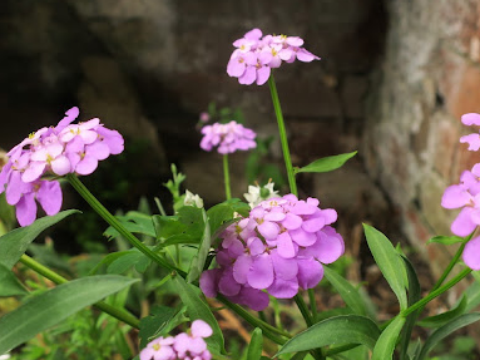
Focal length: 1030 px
camera proximity the flower head at pixel (52, 163) vs the green stem at pixel (282, 134) - the flower head
width of the green stem at pixel (282, 134) in scene - 0.2 cm
